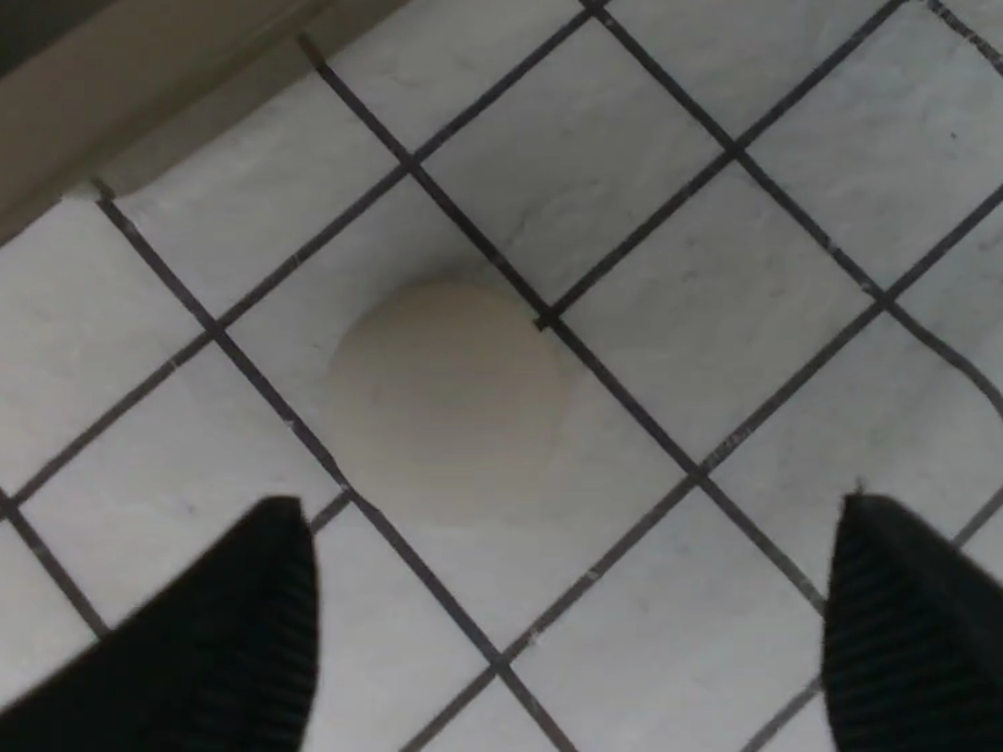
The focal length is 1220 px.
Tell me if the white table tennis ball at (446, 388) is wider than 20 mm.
yes
